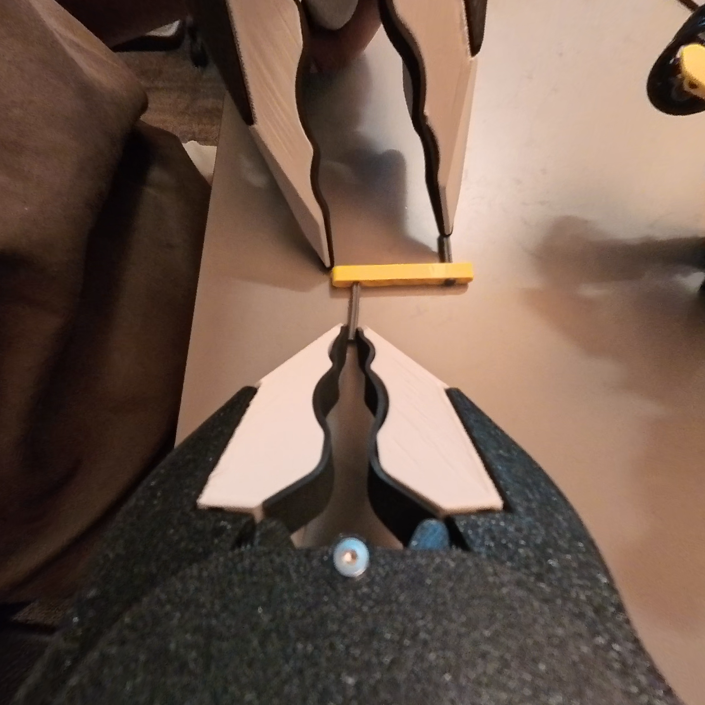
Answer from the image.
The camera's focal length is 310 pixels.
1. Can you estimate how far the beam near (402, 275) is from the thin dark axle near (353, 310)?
It's about 30 millimeters.
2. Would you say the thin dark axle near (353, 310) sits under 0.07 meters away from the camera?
No.
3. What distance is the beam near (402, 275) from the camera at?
It's 156 millimeters away.
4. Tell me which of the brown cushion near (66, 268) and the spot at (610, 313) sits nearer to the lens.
That would be the brown cushion near (66, 268).
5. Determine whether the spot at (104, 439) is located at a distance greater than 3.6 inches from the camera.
Yes.
